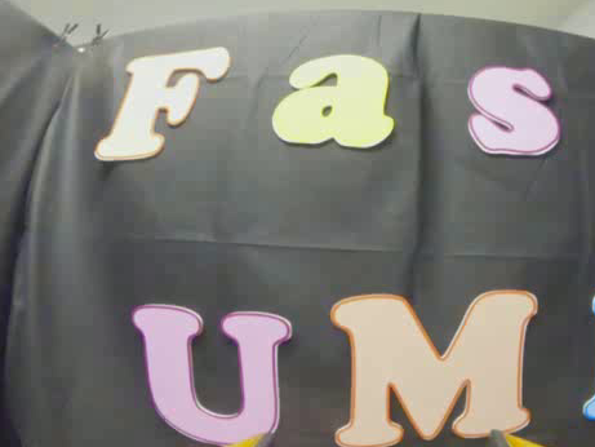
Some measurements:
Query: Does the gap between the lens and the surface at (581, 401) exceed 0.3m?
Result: Yes.
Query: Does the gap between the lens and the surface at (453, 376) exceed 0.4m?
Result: Yes.
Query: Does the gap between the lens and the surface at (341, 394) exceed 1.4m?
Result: No.
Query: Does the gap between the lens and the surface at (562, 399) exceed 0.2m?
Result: Yes.
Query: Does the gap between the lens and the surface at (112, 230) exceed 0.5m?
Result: Yes.
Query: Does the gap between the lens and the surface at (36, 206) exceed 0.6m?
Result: Yes.
